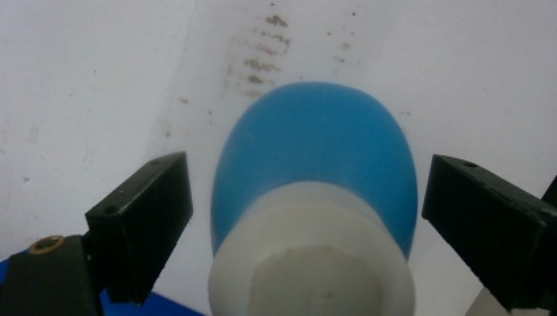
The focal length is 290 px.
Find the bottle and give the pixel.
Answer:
[315,152]

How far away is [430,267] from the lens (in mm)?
238

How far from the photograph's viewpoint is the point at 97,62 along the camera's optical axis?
0.23 metres

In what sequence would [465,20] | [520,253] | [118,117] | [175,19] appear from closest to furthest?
1. [520,253]
2. [465,20]
3. [175,19]
4. [118,117]

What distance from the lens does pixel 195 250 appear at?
25.8 cm

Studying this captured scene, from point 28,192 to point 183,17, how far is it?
22.0cm

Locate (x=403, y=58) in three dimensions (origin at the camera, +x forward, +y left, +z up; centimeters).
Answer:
(20.7, -9.1, 7.3)

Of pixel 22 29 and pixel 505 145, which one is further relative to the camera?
pixel 22 29

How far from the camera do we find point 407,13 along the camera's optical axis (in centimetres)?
20.1

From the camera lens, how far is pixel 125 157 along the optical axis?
0.25 meters

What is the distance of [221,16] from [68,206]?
8.67 inches

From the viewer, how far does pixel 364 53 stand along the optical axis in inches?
8.23

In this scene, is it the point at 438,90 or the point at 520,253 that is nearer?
the point at 520,253

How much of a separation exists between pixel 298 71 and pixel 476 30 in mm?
127

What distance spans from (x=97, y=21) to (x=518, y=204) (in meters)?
0.28

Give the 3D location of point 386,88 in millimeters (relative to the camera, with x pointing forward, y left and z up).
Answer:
(212, -81, 52)

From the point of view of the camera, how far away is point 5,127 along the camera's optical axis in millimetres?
254

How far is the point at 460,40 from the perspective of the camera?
0.20m
